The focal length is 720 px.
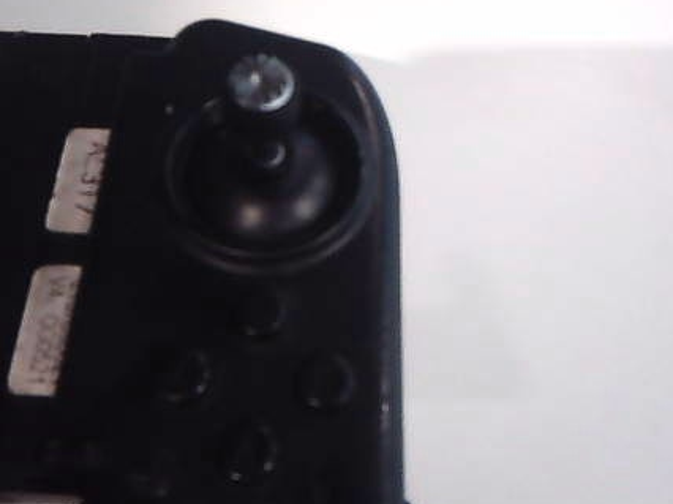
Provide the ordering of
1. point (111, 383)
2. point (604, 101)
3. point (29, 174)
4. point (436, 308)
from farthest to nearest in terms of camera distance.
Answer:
point (604, 101) > point (436, 308) > point (29, 174) > point (111, 383)

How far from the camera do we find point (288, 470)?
8.8cm

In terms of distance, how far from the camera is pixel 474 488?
0.127 metres

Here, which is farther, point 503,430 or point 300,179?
point 503,430

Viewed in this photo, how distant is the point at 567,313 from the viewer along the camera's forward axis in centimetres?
14.3

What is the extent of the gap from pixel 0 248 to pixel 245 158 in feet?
0.139

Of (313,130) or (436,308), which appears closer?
(313,130)

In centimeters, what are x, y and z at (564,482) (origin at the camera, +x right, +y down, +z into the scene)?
(4.0, 4.0, 12.8)

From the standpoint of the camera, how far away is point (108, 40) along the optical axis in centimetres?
12.8

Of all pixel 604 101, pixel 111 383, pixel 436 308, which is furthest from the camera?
pixel 604 101

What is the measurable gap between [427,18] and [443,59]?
13 mm

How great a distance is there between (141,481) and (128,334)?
0.064ft

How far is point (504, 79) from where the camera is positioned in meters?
0.168

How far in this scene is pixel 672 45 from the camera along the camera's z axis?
176mm

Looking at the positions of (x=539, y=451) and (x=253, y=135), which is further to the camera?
(x=539, y=451)

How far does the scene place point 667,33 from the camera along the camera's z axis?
0.177 metres

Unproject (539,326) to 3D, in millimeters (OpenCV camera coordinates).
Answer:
(39, 14, 141)

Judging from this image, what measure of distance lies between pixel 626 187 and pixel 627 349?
1.46 inches

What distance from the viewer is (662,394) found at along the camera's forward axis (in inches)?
5.37

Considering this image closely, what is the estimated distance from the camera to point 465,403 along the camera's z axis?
0.134 m

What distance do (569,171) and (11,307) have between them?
0.375ft

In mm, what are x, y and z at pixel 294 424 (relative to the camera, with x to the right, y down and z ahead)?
(-5, 22, 91)

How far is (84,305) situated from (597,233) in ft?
0.340
